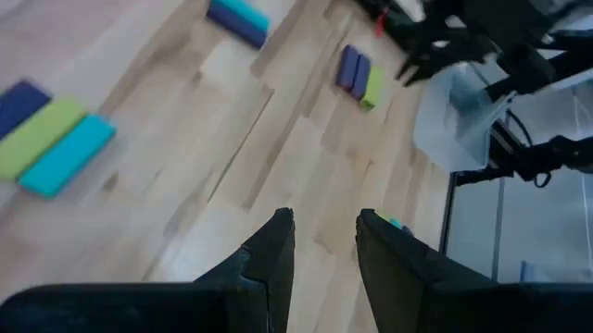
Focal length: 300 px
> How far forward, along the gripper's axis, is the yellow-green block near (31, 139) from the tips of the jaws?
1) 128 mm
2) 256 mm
1
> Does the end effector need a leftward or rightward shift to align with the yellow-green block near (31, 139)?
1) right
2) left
2
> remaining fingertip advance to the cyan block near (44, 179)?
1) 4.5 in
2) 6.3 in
1
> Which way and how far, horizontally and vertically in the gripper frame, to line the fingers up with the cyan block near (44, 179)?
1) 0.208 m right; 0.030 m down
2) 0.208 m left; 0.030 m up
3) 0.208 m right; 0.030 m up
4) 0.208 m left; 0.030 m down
4
